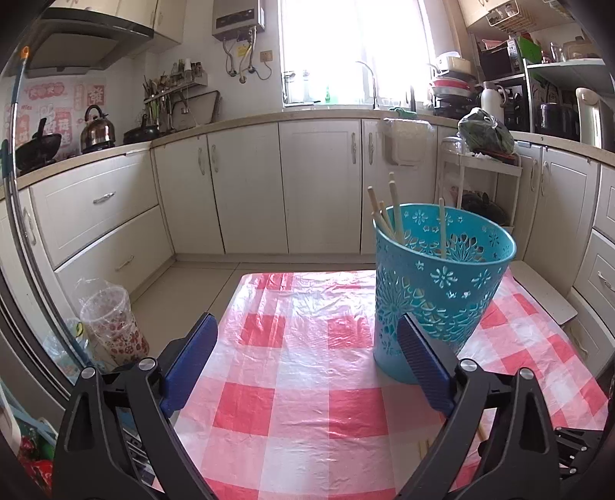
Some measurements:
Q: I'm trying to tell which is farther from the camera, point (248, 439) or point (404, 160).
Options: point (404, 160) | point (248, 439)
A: point (404, 160)
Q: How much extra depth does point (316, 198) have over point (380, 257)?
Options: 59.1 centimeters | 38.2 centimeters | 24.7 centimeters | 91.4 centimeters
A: 91.4 centimeters
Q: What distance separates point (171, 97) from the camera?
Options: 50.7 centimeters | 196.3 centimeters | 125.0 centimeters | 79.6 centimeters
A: 125.0 centimeters
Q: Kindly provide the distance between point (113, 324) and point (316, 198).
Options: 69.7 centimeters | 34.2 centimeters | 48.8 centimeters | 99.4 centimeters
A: 99.4 centimeters
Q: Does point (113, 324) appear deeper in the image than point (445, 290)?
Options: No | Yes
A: Yes
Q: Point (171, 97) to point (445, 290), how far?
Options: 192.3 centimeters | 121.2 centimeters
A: 192.3 centimeters
